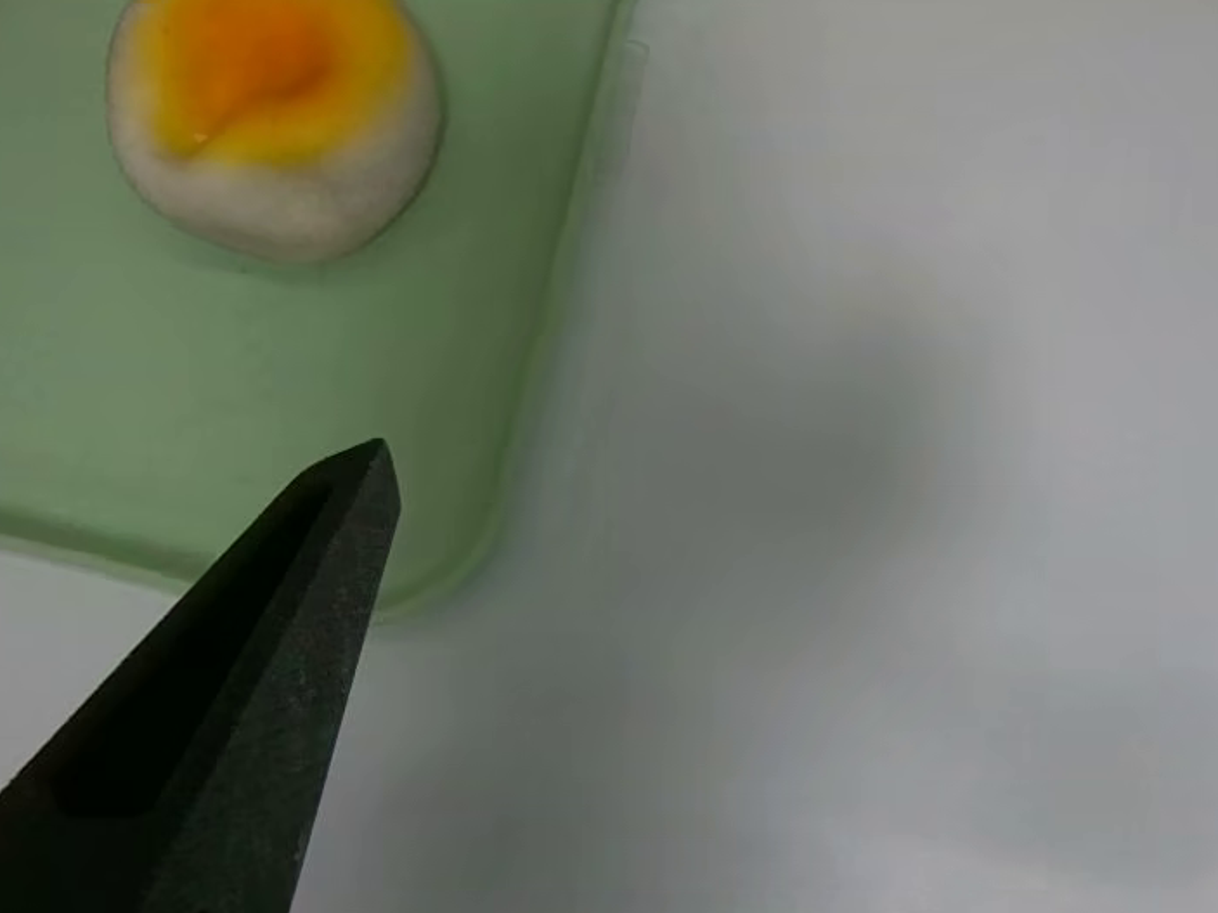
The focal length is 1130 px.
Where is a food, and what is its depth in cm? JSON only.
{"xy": [272, 77], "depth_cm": 22.3}
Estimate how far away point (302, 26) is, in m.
0.224
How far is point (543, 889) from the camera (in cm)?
24.3
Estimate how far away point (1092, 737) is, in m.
0.242
